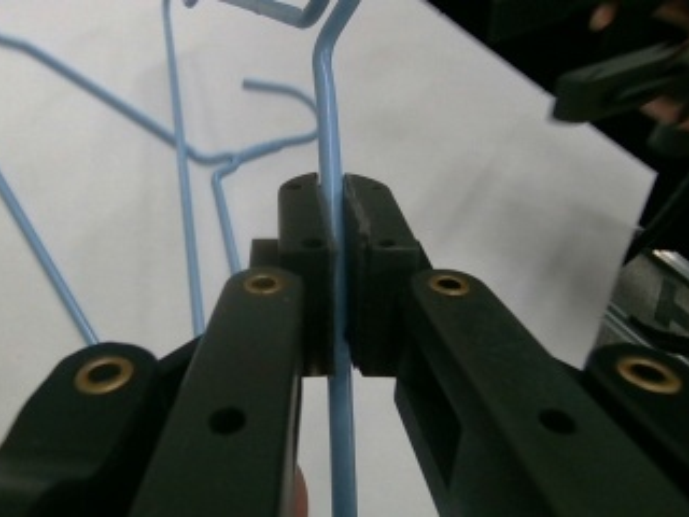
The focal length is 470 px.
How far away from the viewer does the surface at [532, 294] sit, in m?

About 0.32 meters.

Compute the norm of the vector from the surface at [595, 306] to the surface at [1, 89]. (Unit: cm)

Roughly 39 centimeters.

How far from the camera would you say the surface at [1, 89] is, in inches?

Maybe 9 inches.

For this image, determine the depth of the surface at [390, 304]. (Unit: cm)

Looks like 9 centimeters.

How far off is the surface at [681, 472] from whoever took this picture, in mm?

Its depth is about 53 millimeters.

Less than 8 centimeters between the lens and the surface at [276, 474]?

Yes

